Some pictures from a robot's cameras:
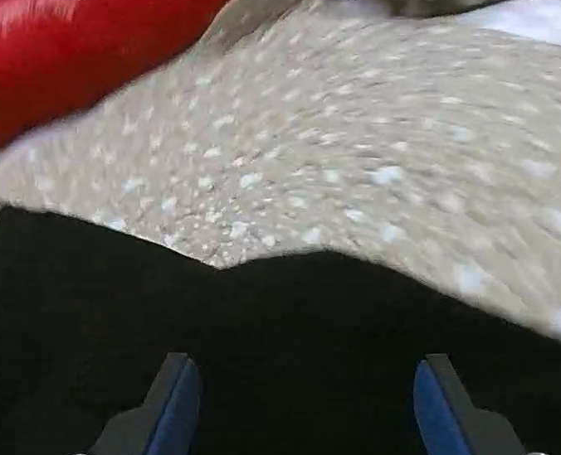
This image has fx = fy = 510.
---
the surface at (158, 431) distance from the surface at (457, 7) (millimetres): 559
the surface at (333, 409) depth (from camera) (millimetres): 188
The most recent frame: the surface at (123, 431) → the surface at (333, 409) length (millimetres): 116
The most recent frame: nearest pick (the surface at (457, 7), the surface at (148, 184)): surface at (148, 184)
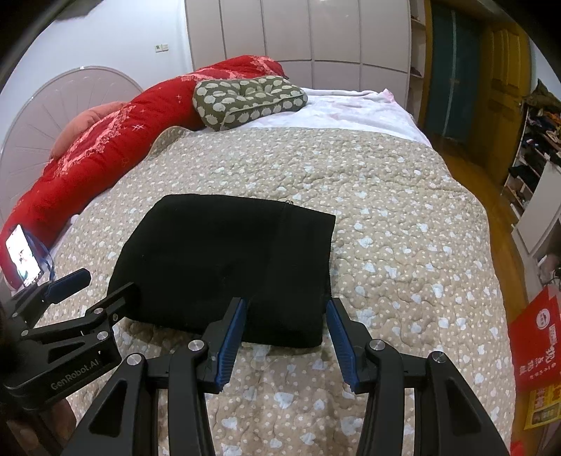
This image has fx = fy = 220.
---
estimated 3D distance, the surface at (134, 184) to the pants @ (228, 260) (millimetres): 424
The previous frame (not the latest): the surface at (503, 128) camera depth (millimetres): 329
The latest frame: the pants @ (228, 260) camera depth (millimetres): 186
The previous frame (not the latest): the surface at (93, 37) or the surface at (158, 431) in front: surface at (158, 431)
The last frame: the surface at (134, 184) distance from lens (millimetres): 419
